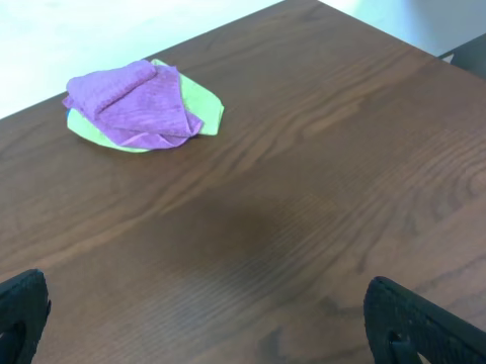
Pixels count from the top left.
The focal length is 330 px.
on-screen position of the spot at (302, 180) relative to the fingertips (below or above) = Above.
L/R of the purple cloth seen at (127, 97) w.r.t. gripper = Left.
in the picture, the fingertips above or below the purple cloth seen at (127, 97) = Below.
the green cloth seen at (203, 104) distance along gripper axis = 0.415 m.
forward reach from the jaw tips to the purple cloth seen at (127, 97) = 0.390 m.
